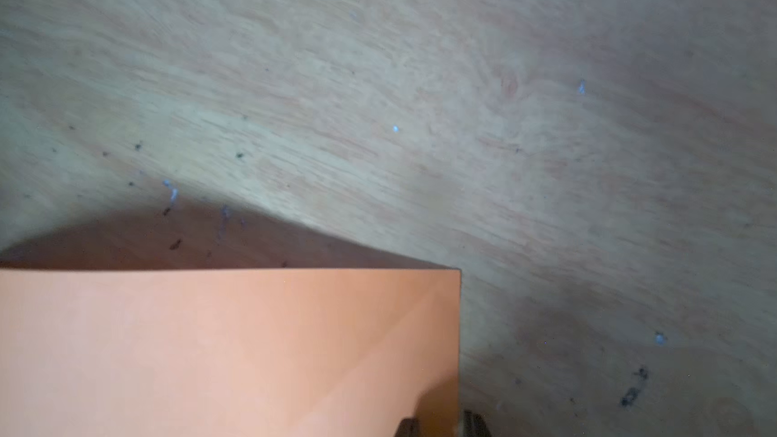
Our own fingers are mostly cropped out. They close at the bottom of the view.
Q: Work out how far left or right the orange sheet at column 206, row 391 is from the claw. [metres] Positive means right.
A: -0.072
